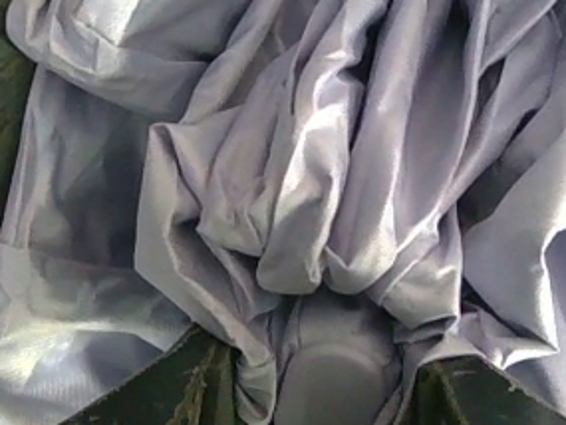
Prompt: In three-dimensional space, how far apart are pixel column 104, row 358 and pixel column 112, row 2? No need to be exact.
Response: Approximately 6 centimeters.

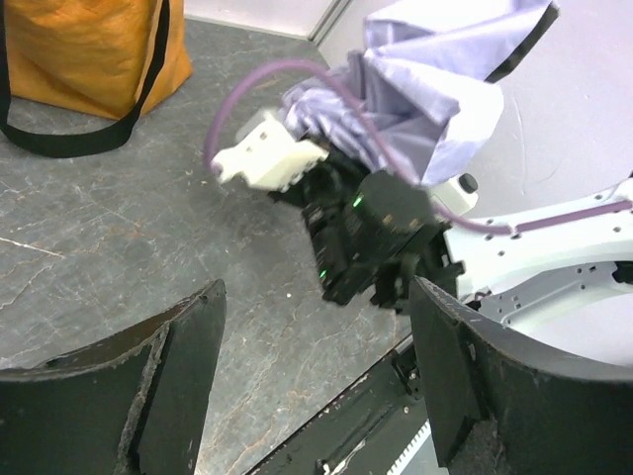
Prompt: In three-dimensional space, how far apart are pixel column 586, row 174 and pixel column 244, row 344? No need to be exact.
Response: Approximately 68 centimeters.

